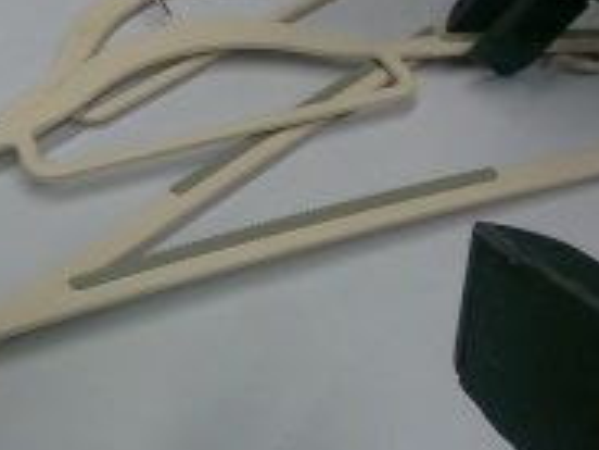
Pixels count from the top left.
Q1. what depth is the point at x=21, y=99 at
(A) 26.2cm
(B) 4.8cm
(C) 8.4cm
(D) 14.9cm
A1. A

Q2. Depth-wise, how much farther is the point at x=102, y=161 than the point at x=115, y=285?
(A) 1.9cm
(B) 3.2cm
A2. B

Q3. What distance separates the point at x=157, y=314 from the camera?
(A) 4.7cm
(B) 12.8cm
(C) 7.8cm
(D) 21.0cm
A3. D

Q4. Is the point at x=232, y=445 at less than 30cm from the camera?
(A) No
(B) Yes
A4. B

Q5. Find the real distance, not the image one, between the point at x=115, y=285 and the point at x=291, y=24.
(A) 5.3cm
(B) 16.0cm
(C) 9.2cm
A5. B

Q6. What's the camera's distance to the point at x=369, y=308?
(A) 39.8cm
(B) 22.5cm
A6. B

